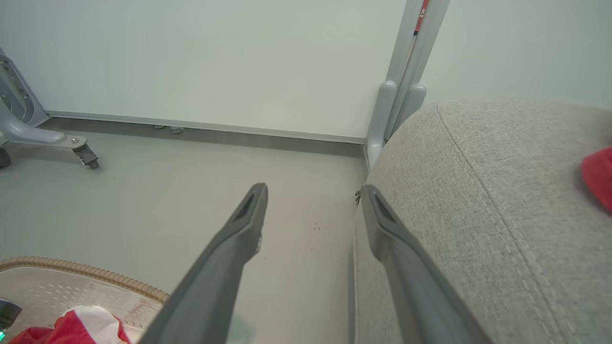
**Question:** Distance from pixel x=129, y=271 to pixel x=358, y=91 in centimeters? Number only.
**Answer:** 59.1

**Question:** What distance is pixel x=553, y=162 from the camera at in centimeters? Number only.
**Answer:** 14.6

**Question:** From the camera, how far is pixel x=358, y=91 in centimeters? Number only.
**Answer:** 54.8

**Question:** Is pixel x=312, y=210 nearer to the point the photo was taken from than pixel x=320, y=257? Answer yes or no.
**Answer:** no

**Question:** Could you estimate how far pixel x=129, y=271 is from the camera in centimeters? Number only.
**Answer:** 41.3

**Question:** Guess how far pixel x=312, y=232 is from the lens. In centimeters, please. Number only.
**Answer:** 49.3

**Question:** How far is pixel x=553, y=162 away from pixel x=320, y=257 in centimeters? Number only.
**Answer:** 37.5

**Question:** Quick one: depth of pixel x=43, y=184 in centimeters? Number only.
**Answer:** 54.7

